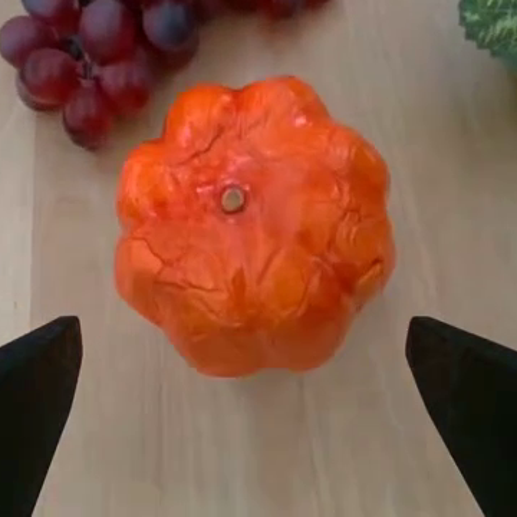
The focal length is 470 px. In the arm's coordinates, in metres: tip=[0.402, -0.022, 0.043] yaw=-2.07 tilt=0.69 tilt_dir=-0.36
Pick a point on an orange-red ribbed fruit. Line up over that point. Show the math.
Orange-red ribbed fruit: pixel (252, 221)
Going straight down, the gripper lands at: (243, 344)
Gap right in the picture ≈ 0.003 m
Gap up in the picture ≈ 0.026 m
Picture right, in the arm's axes = (cos(yaw), sin(yaw)) = (cos(-2.07), sin(-2.07)) = (-0.479, -0.878)
Picture up, in the arm's axes = (-sin(yaw), cos(yaw)) = (0.878, -0.479)
Move = gap right * picture right + gap up * picture up = 0.003 * (-0.479, -0.878) + 0.026 * (0.878, -0.479) = (0.021, -0.015) m
New position = tip + move = (0.402, -0.022) + (0.021, -0.015) = (0.423, -0.037) m
Length of the move = sqrt(0.021^2 + (-0.015)^2) = 0.026 m
Lined up before the move (within 0.02 m)? 0.026 >= 0.02, so no
